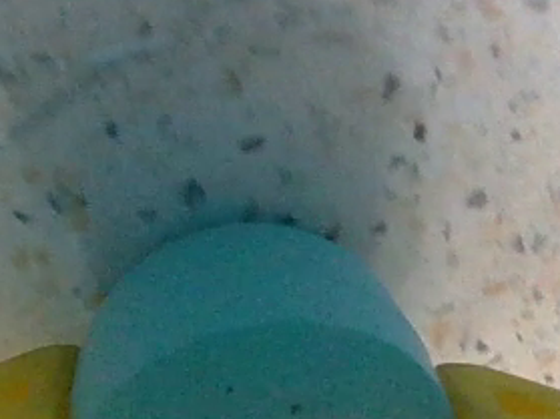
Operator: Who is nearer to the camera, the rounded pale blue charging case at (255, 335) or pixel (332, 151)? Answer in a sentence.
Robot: Between the rounded pale blue charging case at (255, 335) and pixel (332, 151), the one closer to the camera is the rounded pale blue charging case at (255, 335).
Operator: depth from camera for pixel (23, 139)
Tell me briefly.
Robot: Measured from the camera, pixel (23, 139) is 84 millimetres away.
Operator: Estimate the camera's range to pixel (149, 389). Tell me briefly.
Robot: The image puts pixel (149, 389) at a depth of 70 millimetres.
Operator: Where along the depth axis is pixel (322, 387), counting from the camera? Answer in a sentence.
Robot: From the viewpoint of this photo, pixel (322, 387) is 73 millimetres away.
